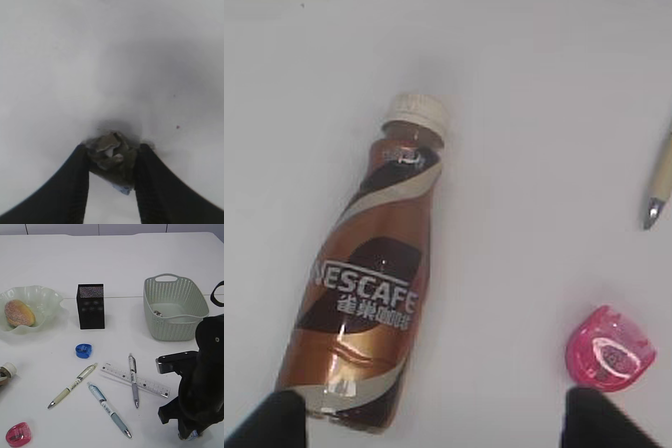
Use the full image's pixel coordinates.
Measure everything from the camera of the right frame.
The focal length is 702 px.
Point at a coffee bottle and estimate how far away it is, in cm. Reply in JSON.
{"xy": [373, 271], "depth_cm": 31.3}
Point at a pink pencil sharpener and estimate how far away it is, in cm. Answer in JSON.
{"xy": [613, 352], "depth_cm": 34.5}
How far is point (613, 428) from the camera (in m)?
0.101
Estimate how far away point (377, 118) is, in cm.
38.5
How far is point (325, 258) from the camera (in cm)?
32.4
